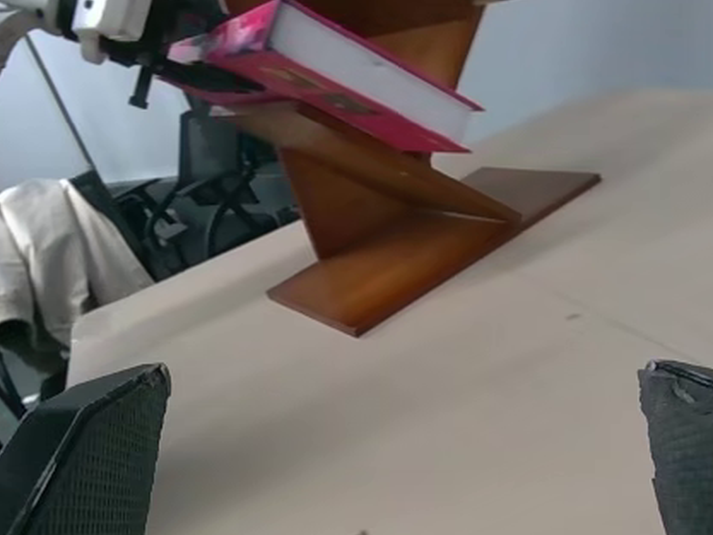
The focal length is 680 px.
what depth is pixel (342, 366) at
I need it in m. Digits only.
0.487

Is pixel (318, 108) further back in the scene than the book located at (330, 70)? Answer yes or no.
Yes.

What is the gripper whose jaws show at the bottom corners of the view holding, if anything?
It isn't holding anything; there is only empty table between its jaws.

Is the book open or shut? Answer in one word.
Shut

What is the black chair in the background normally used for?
It is normally used for sitting on.

Measure how far pixel (346, 111) and pixel (440, 175) are from each other. I need it in m. Digits only.
0.105

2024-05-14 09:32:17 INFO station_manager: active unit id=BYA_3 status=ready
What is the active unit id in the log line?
The active unit id is BYA_3.

Estimate the real-world distance between the book located at (330, 70) and pixel (310, 212). I need it in m. Digits only.
0.275

